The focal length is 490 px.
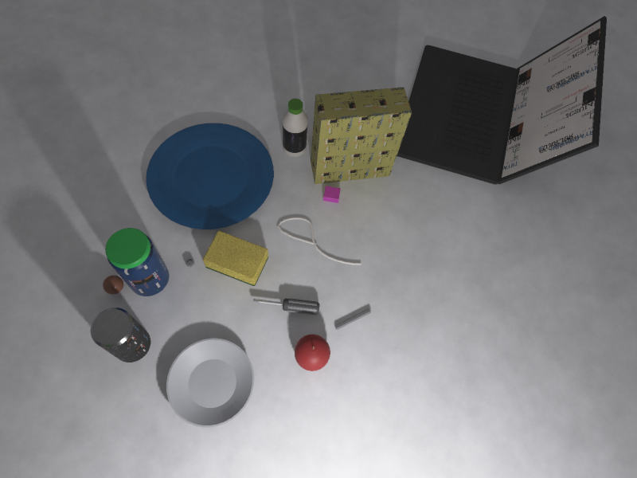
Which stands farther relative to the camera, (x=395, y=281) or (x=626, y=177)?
(x=626, y=177)

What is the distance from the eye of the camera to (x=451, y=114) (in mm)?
1147

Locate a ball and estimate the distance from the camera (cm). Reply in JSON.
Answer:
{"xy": [113, 284], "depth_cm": 89.7}

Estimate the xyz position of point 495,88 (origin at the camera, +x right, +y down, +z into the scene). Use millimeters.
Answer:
(434, -370, 1193)

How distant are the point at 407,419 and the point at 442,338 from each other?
16.4cm

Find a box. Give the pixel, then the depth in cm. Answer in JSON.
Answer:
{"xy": [357, 134], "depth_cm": 91.8}

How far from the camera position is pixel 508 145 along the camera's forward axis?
110.4 centimetres

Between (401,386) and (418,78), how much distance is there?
2.411 ft

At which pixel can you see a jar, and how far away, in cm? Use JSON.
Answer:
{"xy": [137, 261], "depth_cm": 79.7}

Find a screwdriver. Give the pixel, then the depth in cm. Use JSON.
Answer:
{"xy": [295, 305], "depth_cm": 91.2}

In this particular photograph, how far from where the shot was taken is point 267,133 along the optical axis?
1107 mm

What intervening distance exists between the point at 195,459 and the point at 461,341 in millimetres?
520

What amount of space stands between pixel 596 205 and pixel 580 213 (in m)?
0.047

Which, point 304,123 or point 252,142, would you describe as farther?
point 252,142

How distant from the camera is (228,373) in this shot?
0.870m

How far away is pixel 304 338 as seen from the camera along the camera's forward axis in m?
0.859

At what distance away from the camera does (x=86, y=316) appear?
2.962ft

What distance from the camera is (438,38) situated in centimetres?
127.1

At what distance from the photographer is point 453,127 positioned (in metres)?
1.130

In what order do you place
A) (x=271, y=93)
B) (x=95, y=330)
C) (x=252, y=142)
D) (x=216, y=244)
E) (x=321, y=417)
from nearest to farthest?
(x=95, y=330)
(x=321, y=417)
(x=216, y=244)
(x=252, y=142)
(x=271, y=93)

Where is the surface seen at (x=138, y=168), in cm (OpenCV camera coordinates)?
(-38.6, -15.2, 104.7)
